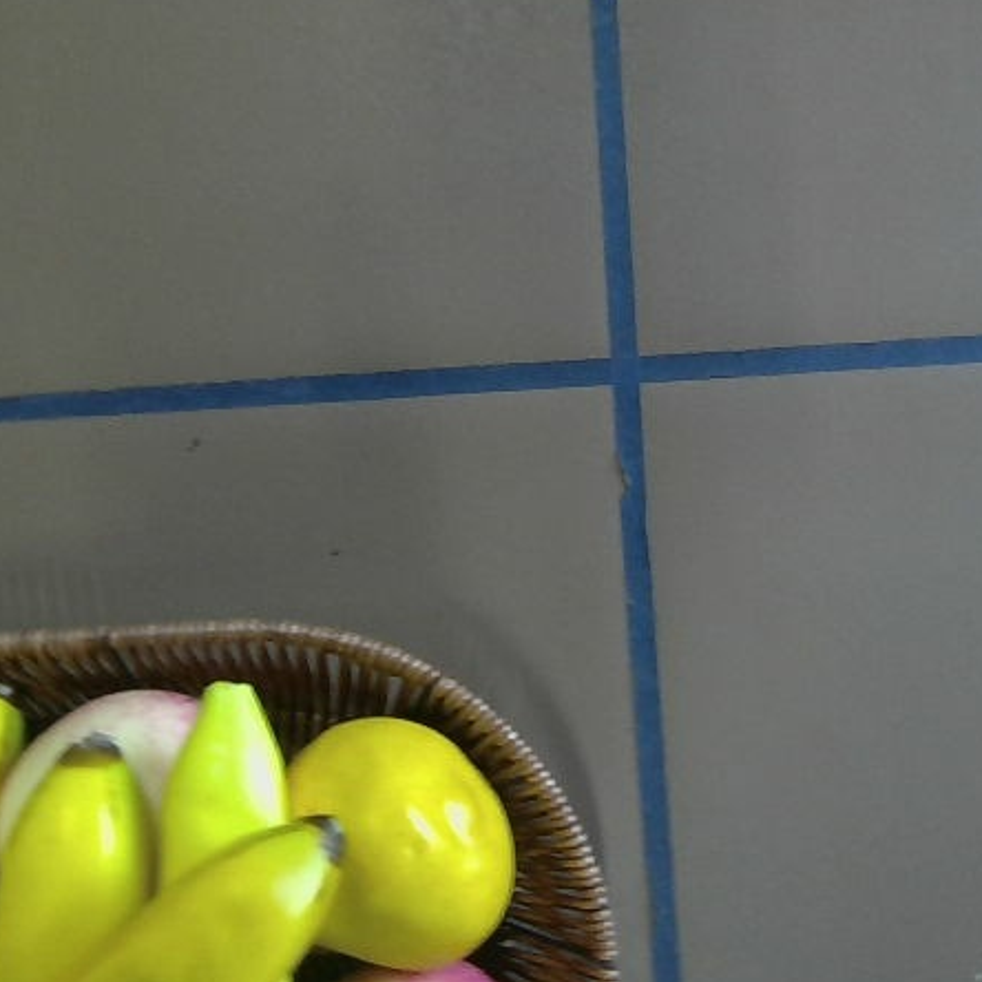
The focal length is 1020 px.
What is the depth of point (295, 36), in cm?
38.1
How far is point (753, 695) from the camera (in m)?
0.372
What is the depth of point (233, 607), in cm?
37.4
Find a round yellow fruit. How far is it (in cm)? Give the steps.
Location: (430, 852)
Opposite edges: (380, 716), (432, 968)
Size in the image = √((432 - 380)² + (968 - 716)²) = 257 px
Real size ≈ 7.5 cm
Distance from the camera = focal length · real size / size in the image = 1020 · 7.5 / 257 = 29.8 cm
